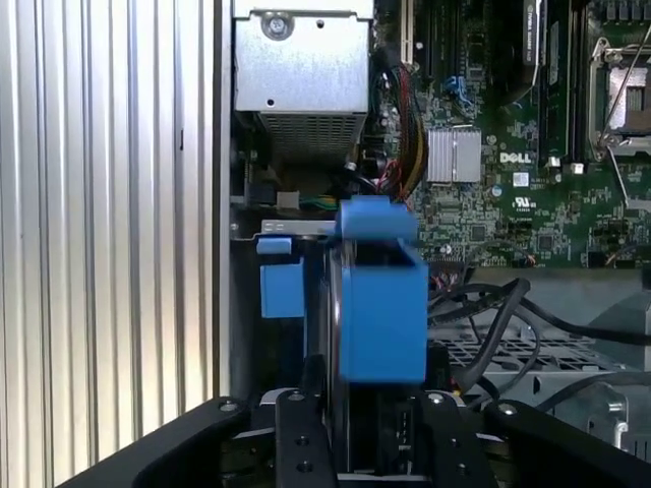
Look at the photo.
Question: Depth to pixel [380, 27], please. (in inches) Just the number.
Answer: 13.0

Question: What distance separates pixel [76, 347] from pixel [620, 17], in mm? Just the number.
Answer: 534

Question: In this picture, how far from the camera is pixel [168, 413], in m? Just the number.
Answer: 0.341

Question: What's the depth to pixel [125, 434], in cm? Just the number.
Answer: 33.9

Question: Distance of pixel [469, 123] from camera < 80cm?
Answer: Yes.

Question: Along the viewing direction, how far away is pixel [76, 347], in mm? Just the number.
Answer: 338

